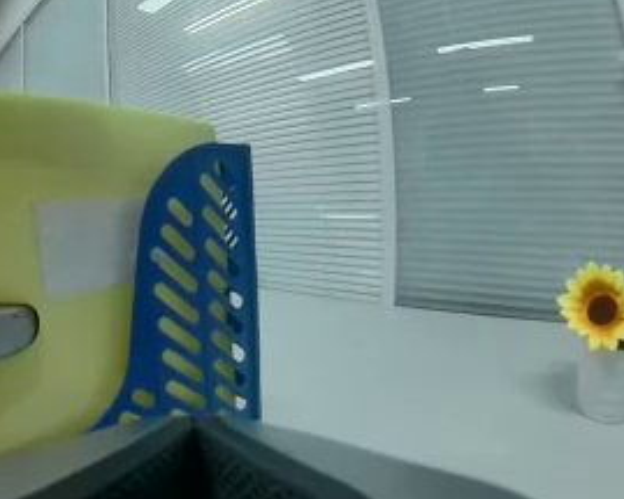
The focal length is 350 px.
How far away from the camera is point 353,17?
0.798 metres

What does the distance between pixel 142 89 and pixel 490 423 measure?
137.7cm

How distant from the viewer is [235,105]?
98.2cm

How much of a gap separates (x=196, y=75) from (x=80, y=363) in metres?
1.089

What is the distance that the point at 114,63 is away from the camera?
46.68 inches

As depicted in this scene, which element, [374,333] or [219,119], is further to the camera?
[219,119]

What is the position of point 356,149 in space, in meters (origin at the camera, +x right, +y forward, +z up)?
(0.112, 0.858, 0.238)

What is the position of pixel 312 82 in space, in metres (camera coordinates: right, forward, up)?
(0.016, 0.874, 0.428)

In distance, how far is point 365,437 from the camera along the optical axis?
387 mm

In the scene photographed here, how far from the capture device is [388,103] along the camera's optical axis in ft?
2.645

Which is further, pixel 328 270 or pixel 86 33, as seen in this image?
pixel 86 33

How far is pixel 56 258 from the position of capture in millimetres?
156

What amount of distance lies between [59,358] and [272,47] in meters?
0.970

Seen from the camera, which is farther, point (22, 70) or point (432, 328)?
point (22, 70)

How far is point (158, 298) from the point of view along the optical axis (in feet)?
0.651

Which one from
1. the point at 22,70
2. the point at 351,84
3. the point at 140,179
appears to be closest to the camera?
the point at 140,179

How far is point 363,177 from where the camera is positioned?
86.4 centimetres

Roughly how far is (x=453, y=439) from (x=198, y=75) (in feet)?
3.704

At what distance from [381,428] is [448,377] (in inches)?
6.55

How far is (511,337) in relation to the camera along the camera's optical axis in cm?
64.3

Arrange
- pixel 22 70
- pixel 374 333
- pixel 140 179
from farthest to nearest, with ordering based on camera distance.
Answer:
pixel 22 70
pixel 374 333
pixel 140 179

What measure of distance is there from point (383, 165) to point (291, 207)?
0.267 m

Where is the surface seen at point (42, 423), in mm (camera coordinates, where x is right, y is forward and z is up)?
(-149, 151, -107)
